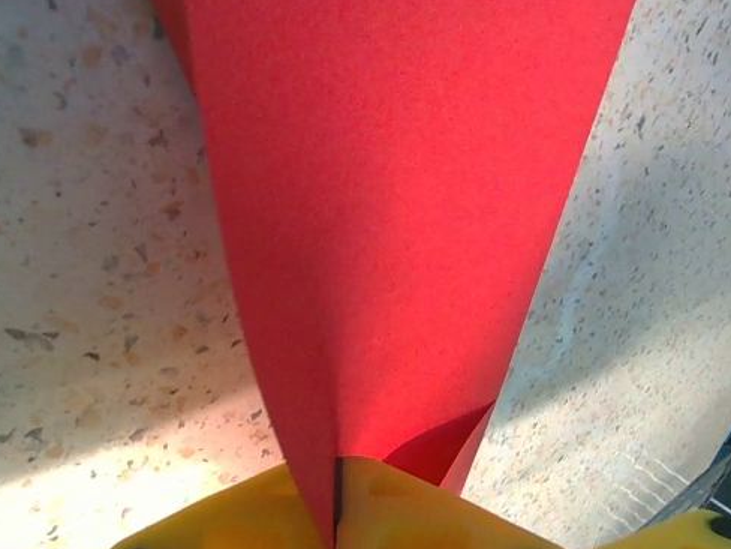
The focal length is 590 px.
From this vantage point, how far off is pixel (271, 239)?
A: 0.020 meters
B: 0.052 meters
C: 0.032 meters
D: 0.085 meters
D: 0.085 meters
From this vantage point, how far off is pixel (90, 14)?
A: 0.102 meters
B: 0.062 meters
B: 0.062 meters
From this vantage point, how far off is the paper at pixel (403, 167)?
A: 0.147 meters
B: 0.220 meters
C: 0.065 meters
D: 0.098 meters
D: 0.098 meters
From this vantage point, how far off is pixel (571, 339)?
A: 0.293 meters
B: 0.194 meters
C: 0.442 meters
B: 0.194 meters
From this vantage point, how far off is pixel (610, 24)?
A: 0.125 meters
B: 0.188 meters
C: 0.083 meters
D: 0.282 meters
A: 0.125 meters
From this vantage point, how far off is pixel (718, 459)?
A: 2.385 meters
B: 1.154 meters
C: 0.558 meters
C: 0.558 meters
